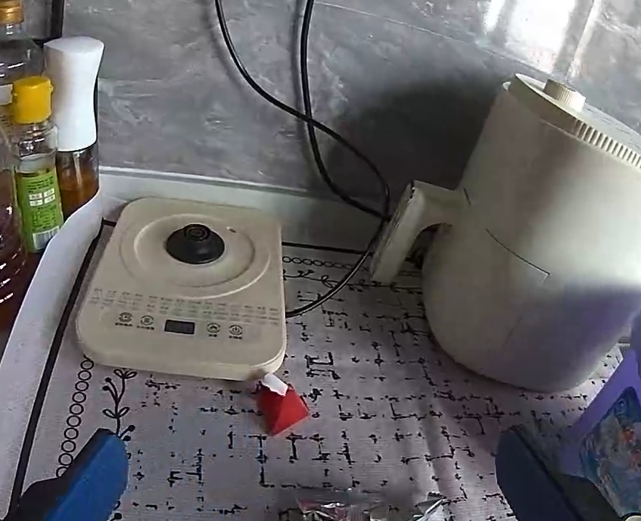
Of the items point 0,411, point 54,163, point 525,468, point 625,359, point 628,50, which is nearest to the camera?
point 525,468

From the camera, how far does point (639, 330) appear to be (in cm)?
27.4

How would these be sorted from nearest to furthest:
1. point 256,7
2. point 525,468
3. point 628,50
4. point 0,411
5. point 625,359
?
point 525,468
point 0,411
point 625,359
point 256,7
point 628,50

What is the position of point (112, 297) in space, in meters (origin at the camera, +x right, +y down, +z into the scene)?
(-0.171, 0.028, 0.356)

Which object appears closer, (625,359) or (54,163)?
(625,359)

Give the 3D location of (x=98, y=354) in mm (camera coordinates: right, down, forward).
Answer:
(-166, 68, 314)

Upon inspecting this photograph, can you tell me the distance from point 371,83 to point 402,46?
52 mm

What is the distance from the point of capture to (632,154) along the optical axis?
0.28 m

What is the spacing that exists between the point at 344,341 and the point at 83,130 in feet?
1.02

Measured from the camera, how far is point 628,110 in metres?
0.49

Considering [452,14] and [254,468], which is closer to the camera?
[254,468]

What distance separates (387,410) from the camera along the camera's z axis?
0.37 metres

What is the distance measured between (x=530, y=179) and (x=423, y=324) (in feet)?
0.64

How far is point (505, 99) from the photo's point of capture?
14.69 inches

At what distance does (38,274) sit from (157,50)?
0.787ft

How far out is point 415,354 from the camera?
0.42 m

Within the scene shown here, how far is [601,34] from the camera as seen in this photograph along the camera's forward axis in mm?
429

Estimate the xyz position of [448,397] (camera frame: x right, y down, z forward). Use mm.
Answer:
(115, 120, 393)

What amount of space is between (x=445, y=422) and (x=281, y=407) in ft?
0.48

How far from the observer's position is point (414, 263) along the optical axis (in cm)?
55.2

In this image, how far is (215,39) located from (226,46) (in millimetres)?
13

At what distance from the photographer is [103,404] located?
1.001ft

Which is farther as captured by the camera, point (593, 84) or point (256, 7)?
point (593, 84)
